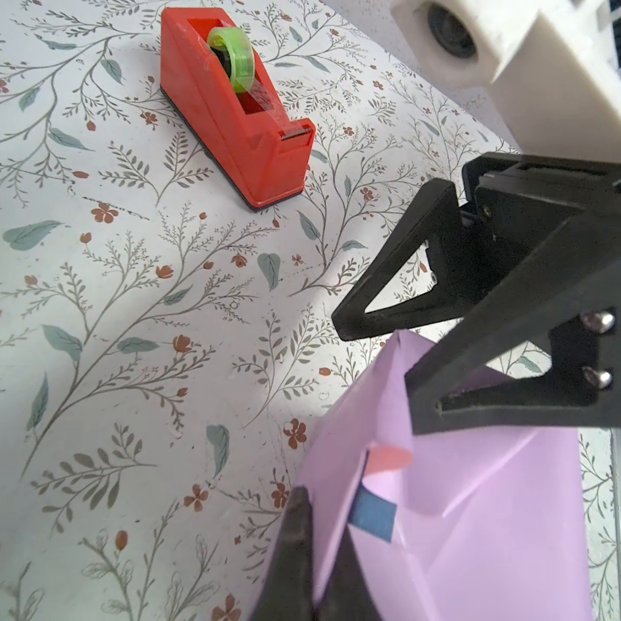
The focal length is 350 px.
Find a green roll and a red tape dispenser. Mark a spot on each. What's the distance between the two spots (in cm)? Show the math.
Green roll: pixel (227, 37), depth ≈ 26.8 cm
Red tape dispenser: pixel (217, 85), depth ≈ 26.8 cm
Offset in the image plane ≈ 3.5 cm
Depth offset = 26.8 - 26.8 = 0.0 cm
Straight-line distance = √(offset in the image plane² + depth offset²) = √(3.5² + 0.0²) = 3.5 cm
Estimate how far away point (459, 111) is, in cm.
53.9
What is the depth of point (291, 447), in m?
0.229
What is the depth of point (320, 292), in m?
0.291
